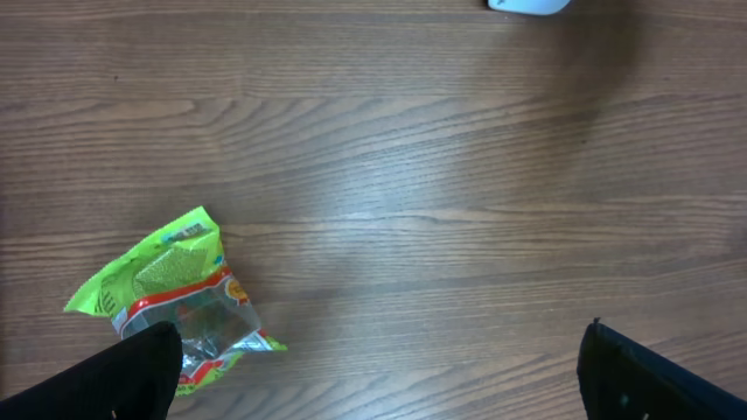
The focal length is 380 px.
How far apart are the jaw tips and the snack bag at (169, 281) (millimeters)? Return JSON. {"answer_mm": 272}
